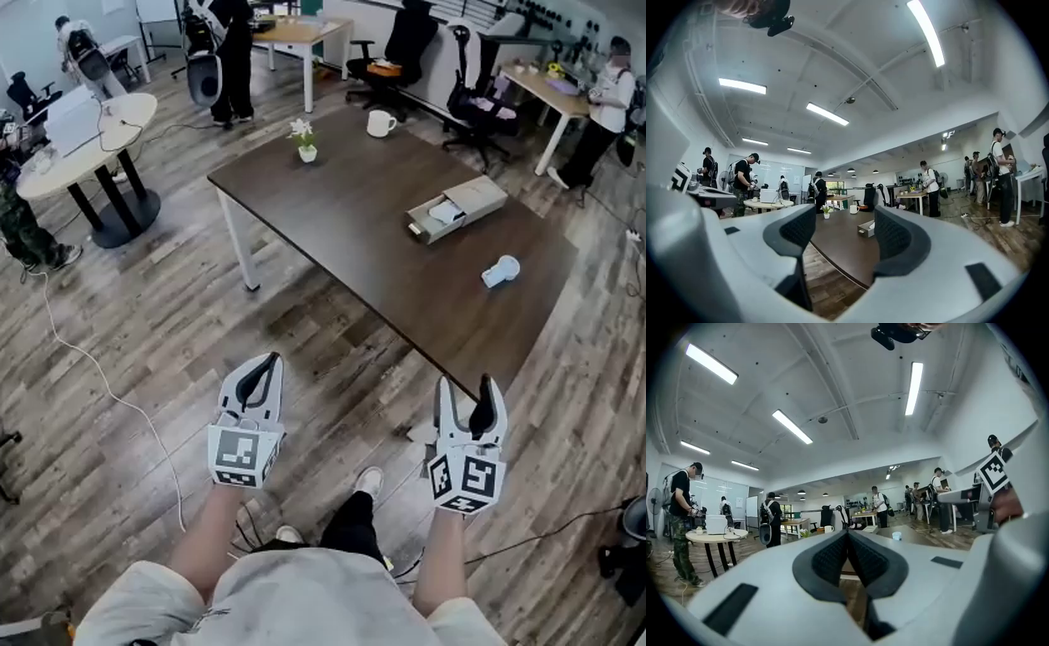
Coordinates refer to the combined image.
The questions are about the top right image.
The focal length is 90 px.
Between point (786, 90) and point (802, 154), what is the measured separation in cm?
402.2

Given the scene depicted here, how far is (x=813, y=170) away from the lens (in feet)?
19.998

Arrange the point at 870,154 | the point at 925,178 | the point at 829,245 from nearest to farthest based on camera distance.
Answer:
the point at 829,245 < the point at 925,178 < the point at 870,154

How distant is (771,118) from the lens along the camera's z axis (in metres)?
3.159

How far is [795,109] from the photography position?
291.9 cm

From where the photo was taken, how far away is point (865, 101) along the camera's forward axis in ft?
8.943

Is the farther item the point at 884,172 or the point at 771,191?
the point at 884,172

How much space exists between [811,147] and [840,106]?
382.1 centimetres

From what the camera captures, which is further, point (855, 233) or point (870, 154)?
point (870, 154)

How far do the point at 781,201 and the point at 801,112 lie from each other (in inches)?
118.19

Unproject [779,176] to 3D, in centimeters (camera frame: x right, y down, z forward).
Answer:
(-372.3, 93.1, 455.5)

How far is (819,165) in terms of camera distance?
609.2 cm

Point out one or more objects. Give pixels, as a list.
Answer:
- box (867,229)

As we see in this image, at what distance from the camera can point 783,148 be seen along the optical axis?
4974 mm

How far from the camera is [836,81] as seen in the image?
6.734ft

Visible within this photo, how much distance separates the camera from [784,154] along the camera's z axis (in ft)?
16.221

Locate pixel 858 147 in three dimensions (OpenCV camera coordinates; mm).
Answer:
(490, -475, 3854)

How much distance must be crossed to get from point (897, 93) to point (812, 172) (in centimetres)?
597.6
